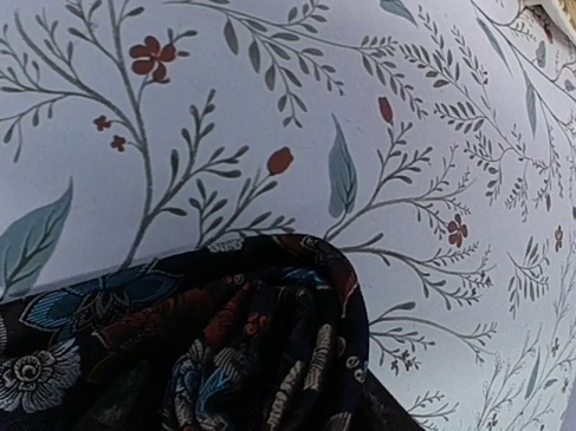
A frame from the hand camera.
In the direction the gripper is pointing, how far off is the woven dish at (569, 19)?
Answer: 12.8 cm
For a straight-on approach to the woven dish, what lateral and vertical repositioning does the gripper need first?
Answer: 19.5 cm right and 9.3 cm up
